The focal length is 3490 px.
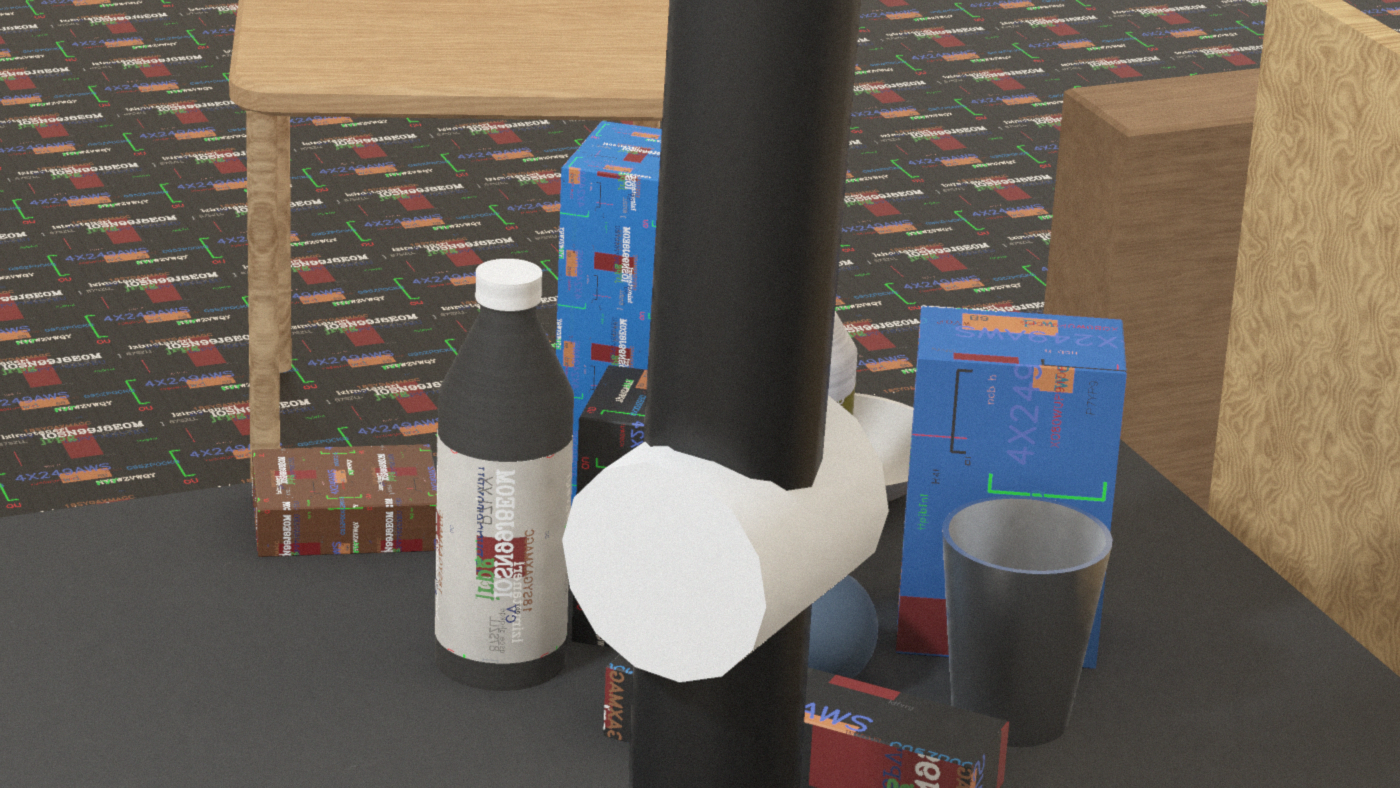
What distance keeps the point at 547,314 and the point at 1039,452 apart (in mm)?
2228

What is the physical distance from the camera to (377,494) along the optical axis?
5.809 ft

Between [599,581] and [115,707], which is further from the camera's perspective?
[115,707]

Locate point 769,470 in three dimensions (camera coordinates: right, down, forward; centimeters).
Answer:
(2.7, 3.0, 135.3)

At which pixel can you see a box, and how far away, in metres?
(344, 500), 1.763 metres

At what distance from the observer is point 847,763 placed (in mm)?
1562

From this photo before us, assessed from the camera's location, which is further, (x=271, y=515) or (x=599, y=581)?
(x=271, y=515)

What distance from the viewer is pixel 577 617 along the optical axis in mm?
1690

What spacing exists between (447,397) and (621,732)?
0.174m

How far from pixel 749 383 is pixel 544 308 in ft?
8.329

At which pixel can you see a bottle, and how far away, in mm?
(503, 493), 1607 mm

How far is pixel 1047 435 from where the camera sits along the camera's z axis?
1.644m

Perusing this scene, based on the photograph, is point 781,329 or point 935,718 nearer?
point 781,329

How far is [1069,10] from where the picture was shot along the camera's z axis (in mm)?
4886

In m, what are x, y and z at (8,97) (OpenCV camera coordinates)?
(-0.869, -0.373, 4.390)

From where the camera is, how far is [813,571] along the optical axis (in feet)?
4.493

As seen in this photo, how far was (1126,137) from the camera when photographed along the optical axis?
9.332ft

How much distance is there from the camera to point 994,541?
5.398 feet

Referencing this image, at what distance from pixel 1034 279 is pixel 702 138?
272.9 centimetres
